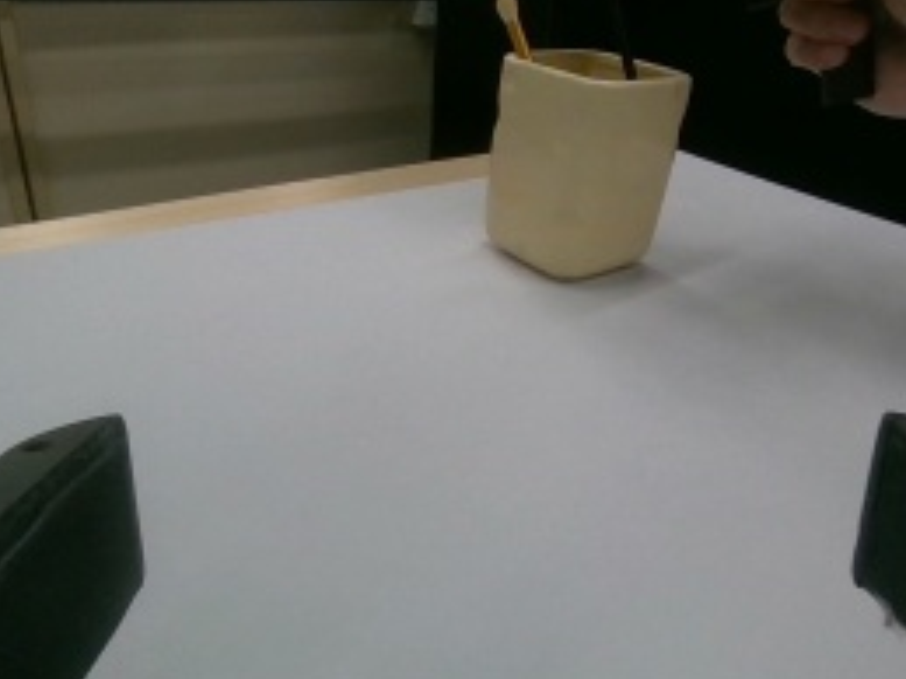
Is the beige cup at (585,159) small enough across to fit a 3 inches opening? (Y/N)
N.

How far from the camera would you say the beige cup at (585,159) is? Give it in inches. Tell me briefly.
Roughly 15.4 inches from the viewpoint.

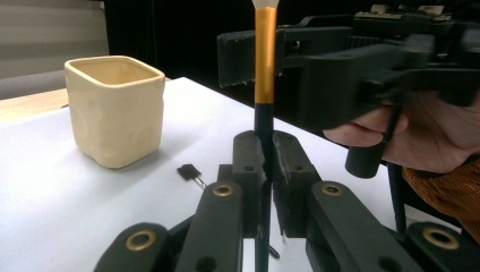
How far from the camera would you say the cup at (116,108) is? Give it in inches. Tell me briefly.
Roughly 9.7 inches from the viewpoint.

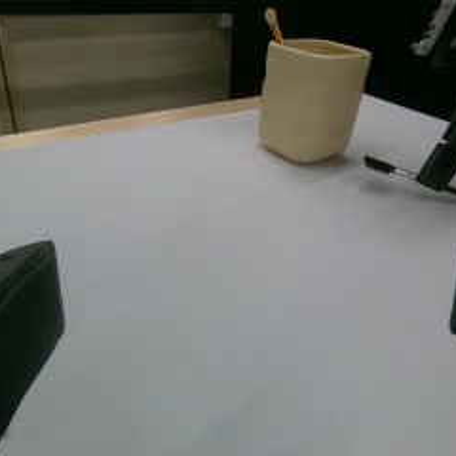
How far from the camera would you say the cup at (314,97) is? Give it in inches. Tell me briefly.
Roughly 15.4 inches from the viewpoint.

